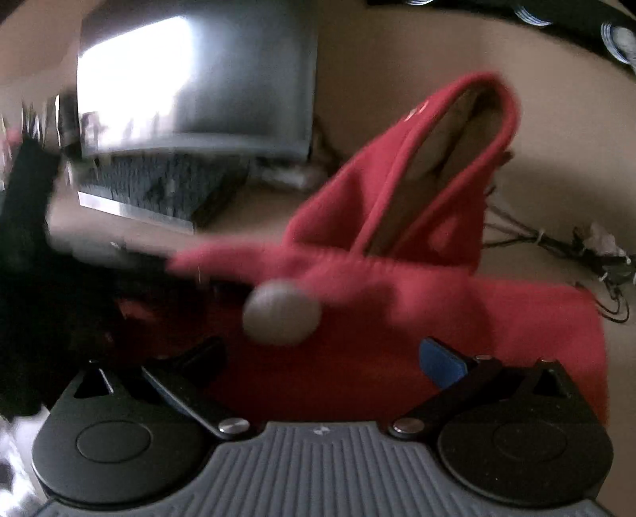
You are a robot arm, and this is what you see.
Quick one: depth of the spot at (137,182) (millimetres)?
427
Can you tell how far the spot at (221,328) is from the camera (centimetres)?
16.6
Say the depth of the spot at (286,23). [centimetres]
25.0
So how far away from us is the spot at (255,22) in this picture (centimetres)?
26.2
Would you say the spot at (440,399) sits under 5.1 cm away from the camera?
no
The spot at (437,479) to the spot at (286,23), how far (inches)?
14.7
